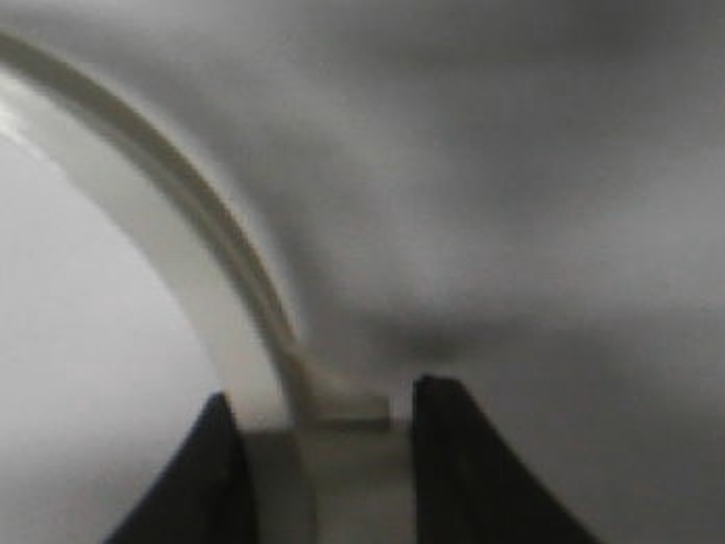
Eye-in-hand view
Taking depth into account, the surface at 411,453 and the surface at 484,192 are 49mm apart.
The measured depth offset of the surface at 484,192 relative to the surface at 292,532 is 31mm.
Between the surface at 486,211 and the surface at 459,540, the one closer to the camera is the surface at 459,540.
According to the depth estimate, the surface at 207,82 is 134mm from the camera.
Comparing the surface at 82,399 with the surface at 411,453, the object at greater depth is the surface at 82,399.
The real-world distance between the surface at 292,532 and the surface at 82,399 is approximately 50mm.
